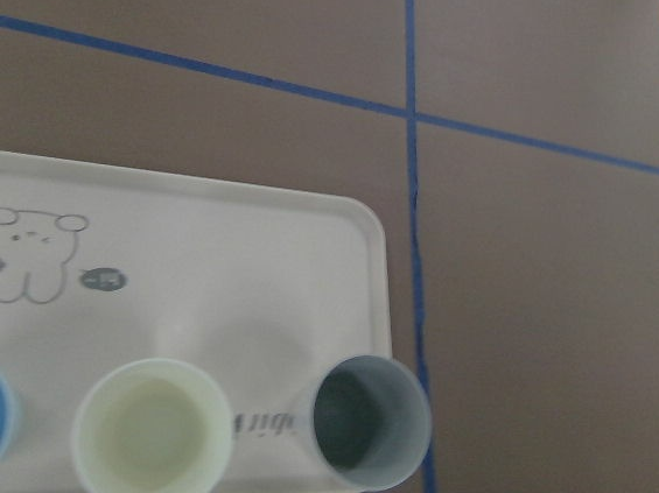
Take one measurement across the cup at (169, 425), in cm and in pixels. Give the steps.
True size: about 7.7 cm
Edges: (74, 425), (231, 425)
Size in the image = 231 - 74 = 157 px
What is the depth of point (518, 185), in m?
0.535
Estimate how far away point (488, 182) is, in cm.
52.3
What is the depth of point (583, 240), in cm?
54.3
